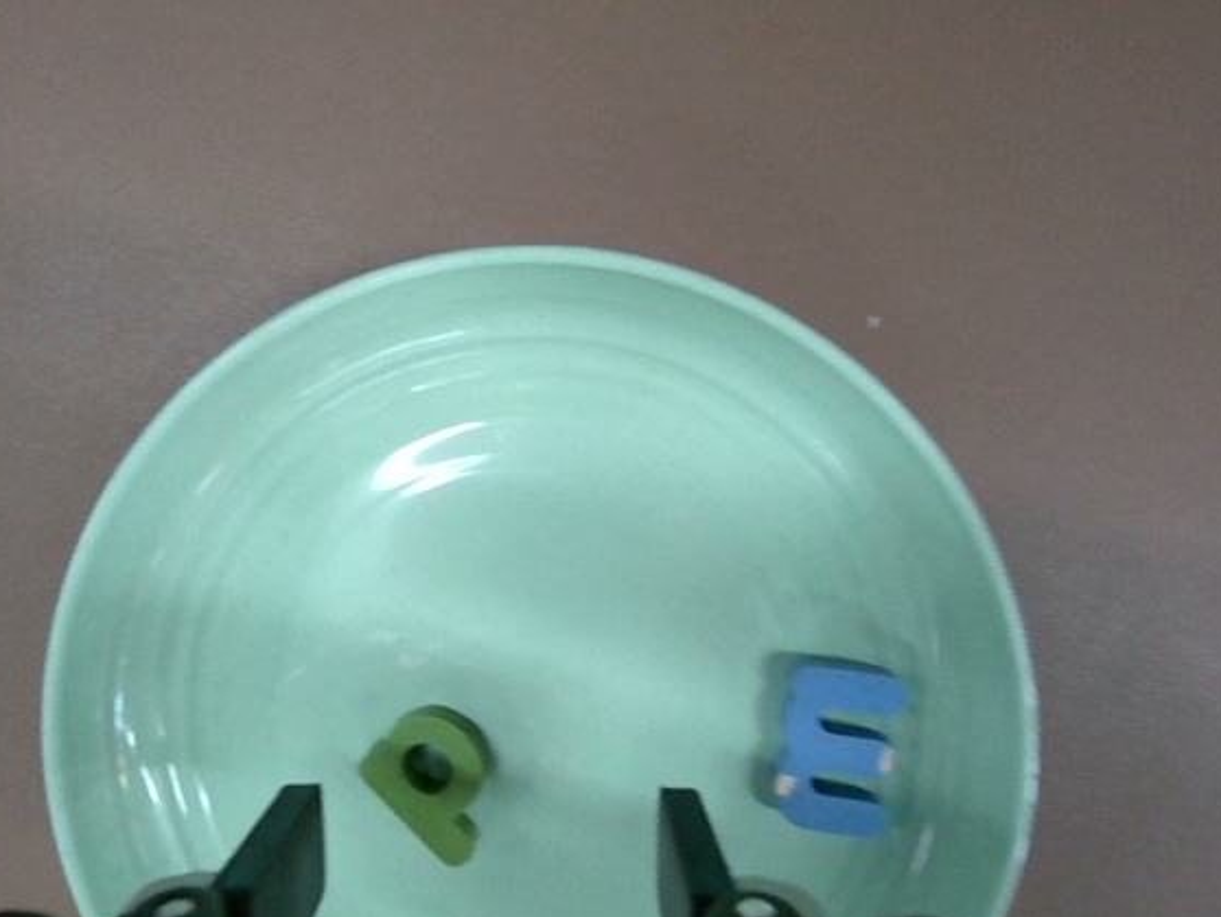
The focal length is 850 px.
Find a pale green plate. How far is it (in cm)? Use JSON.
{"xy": [270, 436], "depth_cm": 17.8}
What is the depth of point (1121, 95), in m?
0.180
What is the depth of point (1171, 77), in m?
0.180
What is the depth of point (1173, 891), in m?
0.193
